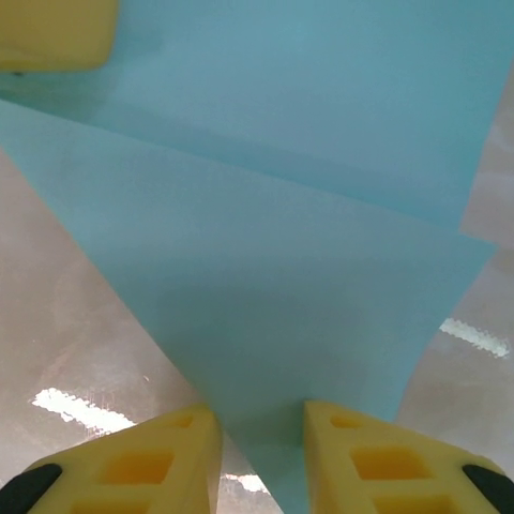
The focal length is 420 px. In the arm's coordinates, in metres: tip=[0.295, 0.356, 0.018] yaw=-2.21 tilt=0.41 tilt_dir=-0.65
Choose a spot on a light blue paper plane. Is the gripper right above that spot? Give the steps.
Light blue paper plane: pixel (358, 99)
Spot straight below the gripper: (264, 415)
Offset right in the image ≈ 0.021 m
Offset up in the image ≈ 0.071 m
Image right, in the arm's axes = (cos(yaw), sin(yaw)) = (cos(-2.21), sin(-2.21)) = (-0.597, -0.803)
Image up, in the arm's axes = (-sin(yaw), cos(yaw)) = (0.803, -0.597)
Move = offset right · image right + offset up · image up = 0.021 · (-0.597, -0.803) + 0.071 · (0.803, -0.597) = (0.044, -0.059) m
New position = tip + move = (0.295, 0.356) + (0.044, -0.059) = (0.339, 0.297) m
Distance to move = √(0.044² + (-0.059)²) = 0.074 m
Lined up (within 0.02 m)? 0.074 ≥ 0.02, so no
